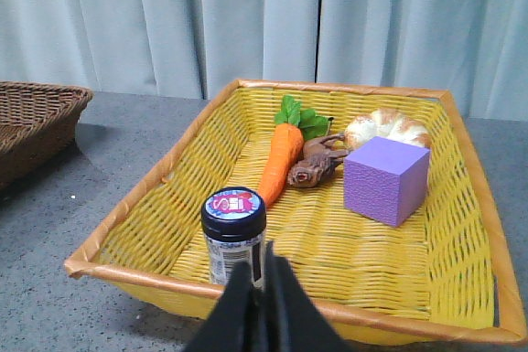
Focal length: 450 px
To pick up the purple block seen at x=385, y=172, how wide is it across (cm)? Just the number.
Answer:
8
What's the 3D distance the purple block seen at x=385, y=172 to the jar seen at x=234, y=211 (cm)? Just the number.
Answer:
16
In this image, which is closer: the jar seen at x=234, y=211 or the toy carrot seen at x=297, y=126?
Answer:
jar
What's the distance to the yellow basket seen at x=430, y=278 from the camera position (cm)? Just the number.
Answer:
37
